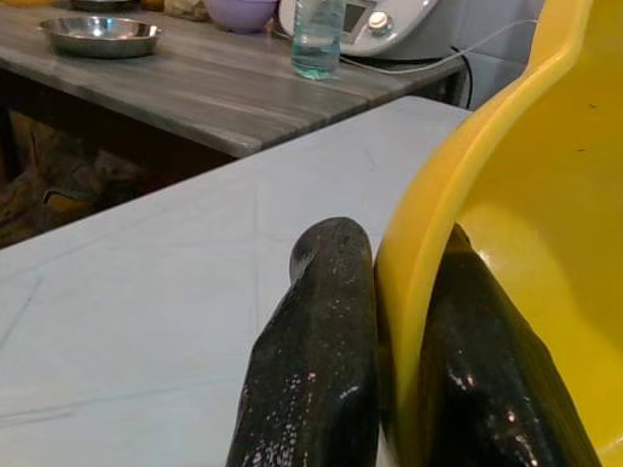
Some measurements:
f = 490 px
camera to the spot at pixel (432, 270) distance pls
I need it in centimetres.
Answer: approximately 6.3 cm
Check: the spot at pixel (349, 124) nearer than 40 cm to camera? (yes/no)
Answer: no
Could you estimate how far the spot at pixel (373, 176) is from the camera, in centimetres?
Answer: approximately 43.4 cm
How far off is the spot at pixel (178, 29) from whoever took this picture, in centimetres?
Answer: approximately 88.1 cm
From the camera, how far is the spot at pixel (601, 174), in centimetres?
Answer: approximately 12.6 cm
